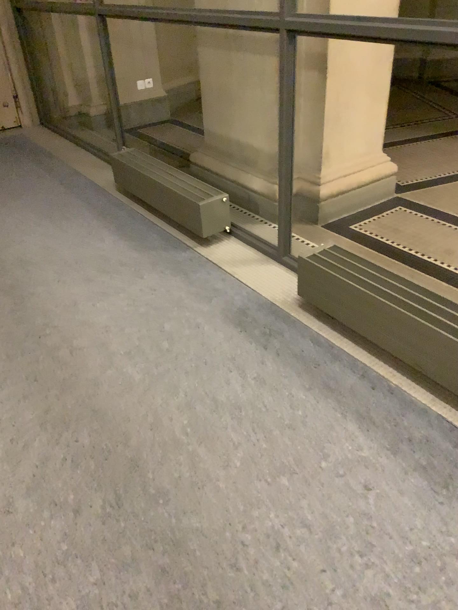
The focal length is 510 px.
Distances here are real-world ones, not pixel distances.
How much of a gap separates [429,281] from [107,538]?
1.84 meters

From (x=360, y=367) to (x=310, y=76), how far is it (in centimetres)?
173

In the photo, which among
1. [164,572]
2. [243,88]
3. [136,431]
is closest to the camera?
[164,572]

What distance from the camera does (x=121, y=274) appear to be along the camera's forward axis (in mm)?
2754

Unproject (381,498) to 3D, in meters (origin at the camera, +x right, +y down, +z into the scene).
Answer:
(0.46, 0.60, 1.51)

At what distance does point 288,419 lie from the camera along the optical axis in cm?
180

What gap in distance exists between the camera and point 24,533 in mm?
1485

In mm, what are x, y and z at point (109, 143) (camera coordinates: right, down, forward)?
(-1120, -1474, 4789)

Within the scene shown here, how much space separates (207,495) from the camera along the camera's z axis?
1.55 metres

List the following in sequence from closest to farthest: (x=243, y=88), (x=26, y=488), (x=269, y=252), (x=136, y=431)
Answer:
(x=26, y=488) → (x=136, y=431) → (x=269, y=252) → (x=243, y=88)

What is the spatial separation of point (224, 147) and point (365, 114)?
963mm

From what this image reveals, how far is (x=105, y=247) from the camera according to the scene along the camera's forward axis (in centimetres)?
303

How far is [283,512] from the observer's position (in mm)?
1491

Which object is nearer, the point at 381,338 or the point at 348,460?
the point at 348,460

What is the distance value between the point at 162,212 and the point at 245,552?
229 centimetres

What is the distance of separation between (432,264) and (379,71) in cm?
126

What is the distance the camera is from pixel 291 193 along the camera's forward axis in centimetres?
313

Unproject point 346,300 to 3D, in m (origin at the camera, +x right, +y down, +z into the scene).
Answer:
(0.48, 0.01, 2.04)

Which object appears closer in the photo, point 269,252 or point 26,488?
point 26,488

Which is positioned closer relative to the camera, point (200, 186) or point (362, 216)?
point (200, 186)

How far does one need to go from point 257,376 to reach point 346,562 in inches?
30.7

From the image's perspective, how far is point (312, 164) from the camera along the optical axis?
3.12 m

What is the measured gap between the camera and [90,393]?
196cm
